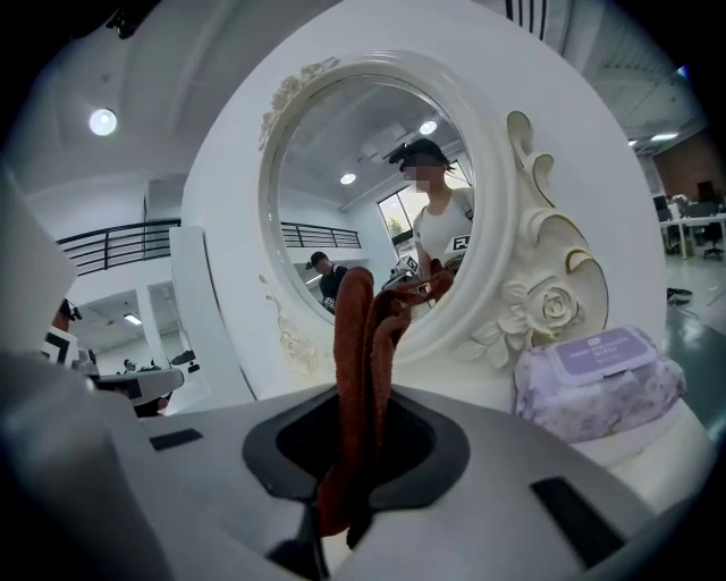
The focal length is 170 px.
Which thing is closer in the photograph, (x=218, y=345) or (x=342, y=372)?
(x=342, y=372)

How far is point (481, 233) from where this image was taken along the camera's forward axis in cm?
16.0

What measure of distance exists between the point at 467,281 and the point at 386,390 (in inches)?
6.30

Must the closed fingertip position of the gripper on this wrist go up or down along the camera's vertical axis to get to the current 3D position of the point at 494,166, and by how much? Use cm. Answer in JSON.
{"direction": "up", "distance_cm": 19.4}

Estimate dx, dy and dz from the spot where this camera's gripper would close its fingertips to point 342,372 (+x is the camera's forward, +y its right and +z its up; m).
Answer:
(-0.017, -0.004, 0.011)

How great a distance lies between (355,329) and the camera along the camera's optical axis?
94mm

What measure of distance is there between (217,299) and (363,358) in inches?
50.95

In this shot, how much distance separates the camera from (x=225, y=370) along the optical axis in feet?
2.853

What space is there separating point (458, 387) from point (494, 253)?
194 mm

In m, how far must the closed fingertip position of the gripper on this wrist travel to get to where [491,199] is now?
0.217

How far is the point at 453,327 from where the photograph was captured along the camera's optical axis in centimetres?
20.1

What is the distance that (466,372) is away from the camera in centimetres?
20.9

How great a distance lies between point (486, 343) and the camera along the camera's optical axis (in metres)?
0.186

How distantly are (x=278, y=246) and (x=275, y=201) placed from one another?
137mm

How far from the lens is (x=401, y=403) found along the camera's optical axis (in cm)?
7.4

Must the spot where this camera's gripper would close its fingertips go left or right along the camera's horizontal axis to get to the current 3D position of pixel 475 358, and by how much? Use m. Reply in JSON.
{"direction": "right", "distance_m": 0.158}

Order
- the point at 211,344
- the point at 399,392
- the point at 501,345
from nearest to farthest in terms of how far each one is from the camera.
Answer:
1. the point at 399,392
2. the point at 501,345
3. the point at 211,344

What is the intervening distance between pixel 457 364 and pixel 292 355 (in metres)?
0.391

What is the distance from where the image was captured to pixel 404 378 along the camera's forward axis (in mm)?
270

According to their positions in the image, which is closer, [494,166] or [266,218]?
[494,166]

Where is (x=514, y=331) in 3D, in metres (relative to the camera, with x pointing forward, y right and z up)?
(0.162, 0.180, -0.042)

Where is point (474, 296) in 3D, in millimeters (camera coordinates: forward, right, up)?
(179, 131, 0)

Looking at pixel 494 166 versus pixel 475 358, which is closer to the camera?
pixel 494 166

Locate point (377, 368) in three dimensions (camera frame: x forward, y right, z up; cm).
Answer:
(8.8, 0.8, -3.9)

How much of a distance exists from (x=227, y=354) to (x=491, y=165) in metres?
1.379

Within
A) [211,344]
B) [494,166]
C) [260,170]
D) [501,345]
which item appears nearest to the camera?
[494,166]

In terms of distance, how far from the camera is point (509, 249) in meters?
0.147
